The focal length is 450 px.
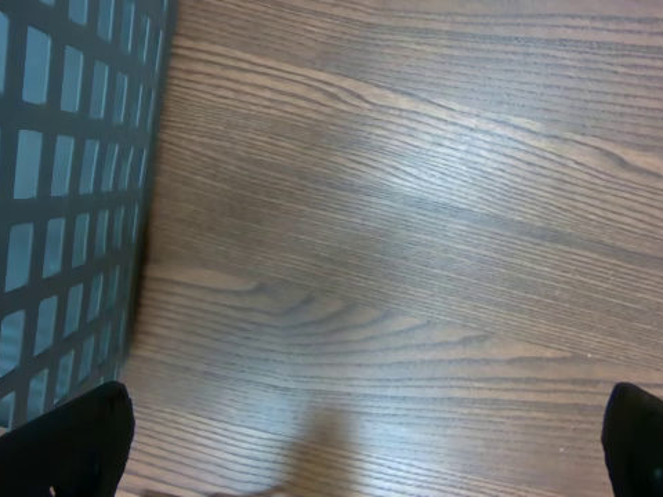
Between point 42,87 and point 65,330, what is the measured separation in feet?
0.391

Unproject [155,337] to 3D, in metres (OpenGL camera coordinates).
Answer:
(-0.139, -0.071, -0.365)

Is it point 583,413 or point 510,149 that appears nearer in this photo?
point 510,149

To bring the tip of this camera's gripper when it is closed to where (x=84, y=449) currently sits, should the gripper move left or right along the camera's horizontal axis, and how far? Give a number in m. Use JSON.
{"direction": "left", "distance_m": 0.050}

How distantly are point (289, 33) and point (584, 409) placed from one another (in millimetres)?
372

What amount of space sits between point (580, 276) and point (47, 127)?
13.71 inches

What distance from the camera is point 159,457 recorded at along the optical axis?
38.1 cm

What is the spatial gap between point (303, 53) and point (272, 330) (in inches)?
8.24

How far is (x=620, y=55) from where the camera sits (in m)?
0.310

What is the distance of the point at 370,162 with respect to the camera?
1.090 feet

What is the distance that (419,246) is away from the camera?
0.339 metres

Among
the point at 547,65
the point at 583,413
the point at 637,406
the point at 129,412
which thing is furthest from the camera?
the point at 583,413

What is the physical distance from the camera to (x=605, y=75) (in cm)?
31.2

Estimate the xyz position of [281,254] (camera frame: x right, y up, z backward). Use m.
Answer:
(-0.038, -0.005, -0.347)

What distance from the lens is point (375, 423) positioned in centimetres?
36.3

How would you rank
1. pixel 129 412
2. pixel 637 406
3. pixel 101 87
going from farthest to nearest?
pixel 101 87 > pixel 129 412 > pixel 637 406

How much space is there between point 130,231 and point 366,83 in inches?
7.55

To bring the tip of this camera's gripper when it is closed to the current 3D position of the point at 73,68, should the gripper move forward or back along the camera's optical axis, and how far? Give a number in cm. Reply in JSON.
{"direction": "forward", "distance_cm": 10.3}

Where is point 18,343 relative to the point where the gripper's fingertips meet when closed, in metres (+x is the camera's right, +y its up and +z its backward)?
(-0.135, -0.005, -0.099)

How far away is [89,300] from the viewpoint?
0.255 m

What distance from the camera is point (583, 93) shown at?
315 mm

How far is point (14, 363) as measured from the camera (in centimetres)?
19.3

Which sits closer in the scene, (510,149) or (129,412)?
(129,412)

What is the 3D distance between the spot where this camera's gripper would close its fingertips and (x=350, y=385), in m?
0.276

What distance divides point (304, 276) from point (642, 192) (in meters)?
0.265

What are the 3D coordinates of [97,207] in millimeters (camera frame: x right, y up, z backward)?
(-123, 21, -244)

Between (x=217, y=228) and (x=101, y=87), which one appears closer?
(x=101, y=87)
